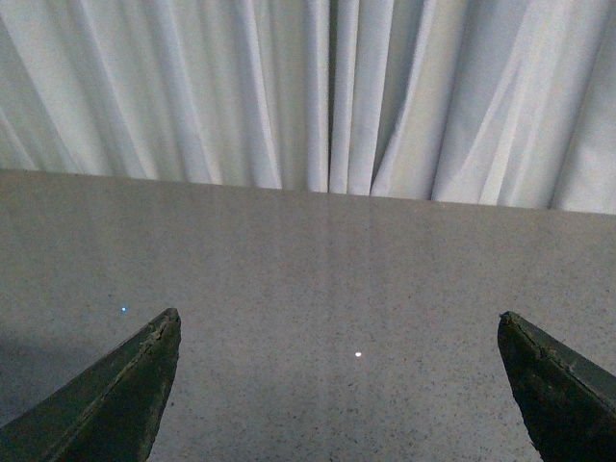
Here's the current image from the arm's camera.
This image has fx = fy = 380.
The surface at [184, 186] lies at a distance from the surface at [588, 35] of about 66.1 cm.
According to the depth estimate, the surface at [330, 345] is 39.1 cm from the camera.
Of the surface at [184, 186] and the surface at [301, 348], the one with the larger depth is the surface at [184, 186].
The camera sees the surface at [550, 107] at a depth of 53.8 cm.
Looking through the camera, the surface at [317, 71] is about 56.1 cm away.
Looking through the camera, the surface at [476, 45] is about 49.6 cm away.
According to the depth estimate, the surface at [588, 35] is 48.2 cm from the camera.
